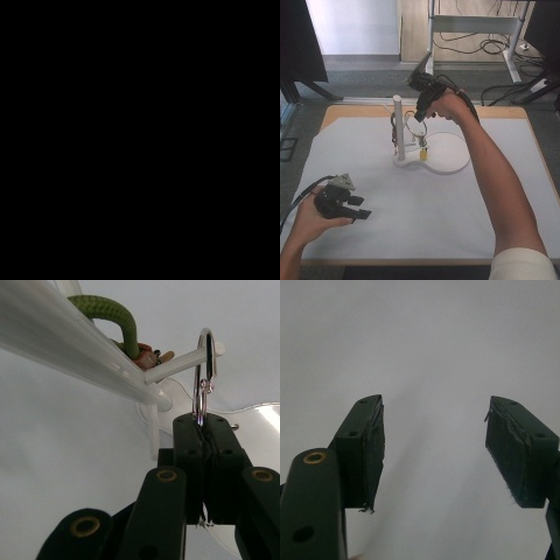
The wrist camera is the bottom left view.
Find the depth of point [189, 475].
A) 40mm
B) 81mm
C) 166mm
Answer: B) 81mm
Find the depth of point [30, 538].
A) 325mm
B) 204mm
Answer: A) 325mm
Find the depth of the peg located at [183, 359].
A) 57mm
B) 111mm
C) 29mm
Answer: B) 111mm
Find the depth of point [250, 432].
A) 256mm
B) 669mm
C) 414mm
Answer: A) 256mm
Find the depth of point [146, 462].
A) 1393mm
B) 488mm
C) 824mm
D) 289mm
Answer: D) 289mm
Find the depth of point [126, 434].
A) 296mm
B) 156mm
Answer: A) 296mm
